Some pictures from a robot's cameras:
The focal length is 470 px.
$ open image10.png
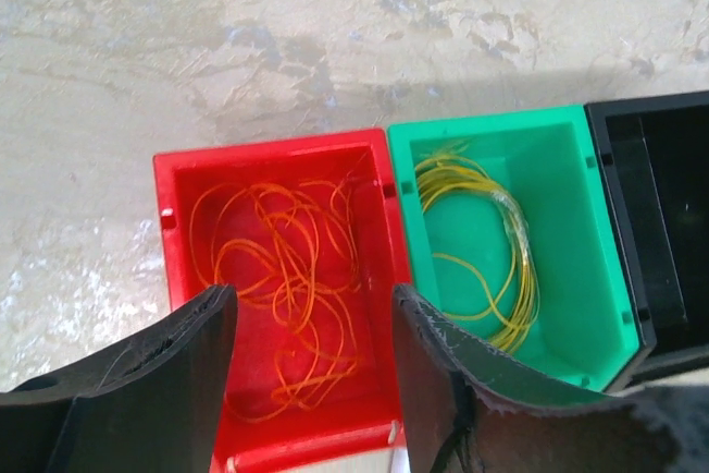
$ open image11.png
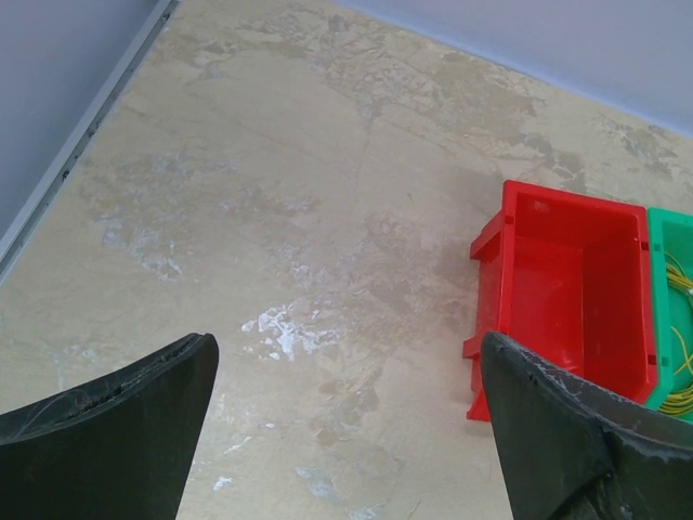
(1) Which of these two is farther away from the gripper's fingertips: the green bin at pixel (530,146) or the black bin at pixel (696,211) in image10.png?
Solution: black bin
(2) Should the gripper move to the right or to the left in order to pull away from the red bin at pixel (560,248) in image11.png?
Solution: left
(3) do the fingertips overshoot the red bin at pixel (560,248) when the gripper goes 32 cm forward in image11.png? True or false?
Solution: true
